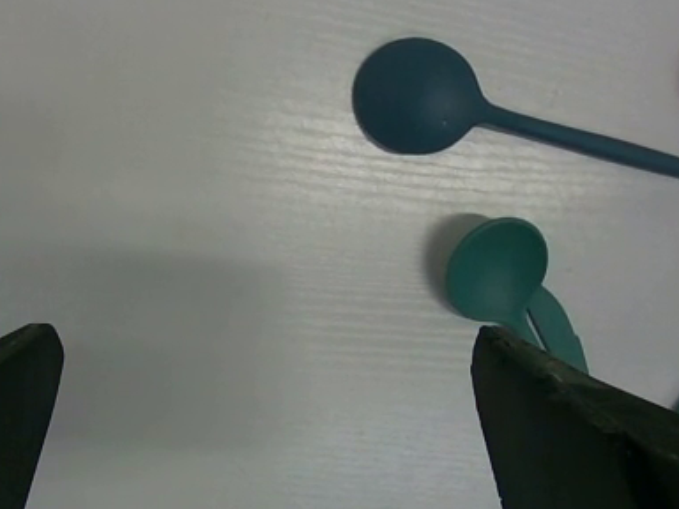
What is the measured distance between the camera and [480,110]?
0.253 metres

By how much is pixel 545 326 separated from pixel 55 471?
195 millimetres

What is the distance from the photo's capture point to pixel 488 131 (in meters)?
0.265

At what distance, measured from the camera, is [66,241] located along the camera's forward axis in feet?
0.764

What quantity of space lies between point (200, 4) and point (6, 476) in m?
0.171

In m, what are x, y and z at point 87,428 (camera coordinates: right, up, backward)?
(-0.091, -0.063, -0.243)

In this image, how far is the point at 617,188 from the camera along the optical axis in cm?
28.2

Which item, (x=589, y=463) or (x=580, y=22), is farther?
(x=580, y=22)

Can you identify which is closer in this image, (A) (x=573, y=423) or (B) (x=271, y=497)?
(A) (x=573, y=423)

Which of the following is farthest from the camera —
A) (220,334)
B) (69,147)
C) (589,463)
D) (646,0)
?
(646,0)

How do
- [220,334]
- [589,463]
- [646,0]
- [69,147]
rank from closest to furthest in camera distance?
[589,463] → [69,147] → [220,334] → [646,0]

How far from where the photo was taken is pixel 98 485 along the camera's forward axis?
247 mm

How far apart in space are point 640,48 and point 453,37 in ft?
0.254

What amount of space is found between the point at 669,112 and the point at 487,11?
0.086 metres

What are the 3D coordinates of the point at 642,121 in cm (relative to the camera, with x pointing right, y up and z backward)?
(11.9, 5.2, -28.0)

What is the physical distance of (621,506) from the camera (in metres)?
0.087

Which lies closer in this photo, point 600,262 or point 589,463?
point 589,463

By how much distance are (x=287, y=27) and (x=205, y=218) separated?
73 millimetres

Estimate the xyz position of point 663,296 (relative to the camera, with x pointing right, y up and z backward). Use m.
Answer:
(0.133, -0.017, -0.293)

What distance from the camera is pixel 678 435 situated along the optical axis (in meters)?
0.088

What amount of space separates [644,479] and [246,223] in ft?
0.602

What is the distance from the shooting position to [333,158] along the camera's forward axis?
252 mm

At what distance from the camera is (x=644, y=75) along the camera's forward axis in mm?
278
